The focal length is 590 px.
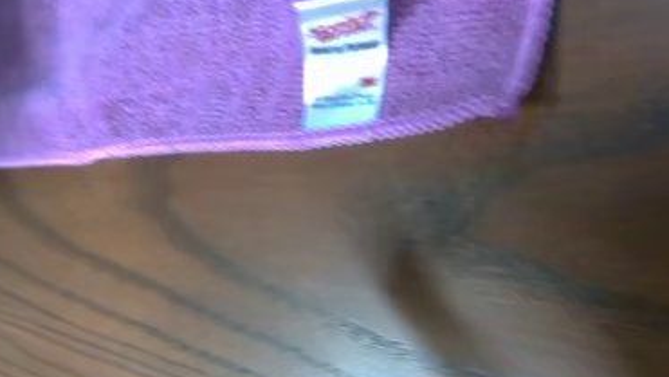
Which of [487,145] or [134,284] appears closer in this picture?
[487,145]

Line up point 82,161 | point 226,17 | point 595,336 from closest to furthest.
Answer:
1. point 595,336
2. point 226,17
3. point 82,161

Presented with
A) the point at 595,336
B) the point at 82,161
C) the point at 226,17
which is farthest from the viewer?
the point at 82,161

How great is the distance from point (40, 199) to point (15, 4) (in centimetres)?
7.9

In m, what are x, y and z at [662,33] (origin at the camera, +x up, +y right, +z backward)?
(0.030, 0.063, -0.123)

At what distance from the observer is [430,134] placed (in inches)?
5.63

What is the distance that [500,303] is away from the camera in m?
0.13

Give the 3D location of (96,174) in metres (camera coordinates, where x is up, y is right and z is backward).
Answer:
(0.005, -0.083, -0.197)

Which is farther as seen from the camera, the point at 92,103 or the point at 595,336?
the point at 92,103

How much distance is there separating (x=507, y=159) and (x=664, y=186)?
0.03 metres

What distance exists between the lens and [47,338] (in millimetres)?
202

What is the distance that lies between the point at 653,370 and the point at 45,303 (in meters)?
0.19

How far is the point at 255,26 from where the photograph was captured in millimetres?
165

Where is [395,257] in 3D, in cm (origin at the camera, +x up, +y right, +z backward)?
(-1.7, 1.4, -14.4)

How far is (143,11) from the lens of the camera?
0.603 ft

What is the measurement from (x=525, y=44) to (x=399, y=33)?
2.9cm

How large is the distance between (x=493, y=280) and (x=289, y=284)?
0.05 m

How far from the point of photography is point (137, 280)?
184mm

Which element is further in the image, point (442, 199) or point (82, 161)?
point (82, 161)

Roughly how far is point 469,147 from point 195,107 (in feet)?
0.26

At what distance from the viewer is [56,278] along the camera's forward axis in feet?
0.67

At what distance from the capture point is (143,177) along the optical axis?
0.19 metres

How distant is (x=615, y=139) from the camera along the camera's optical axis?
125mm
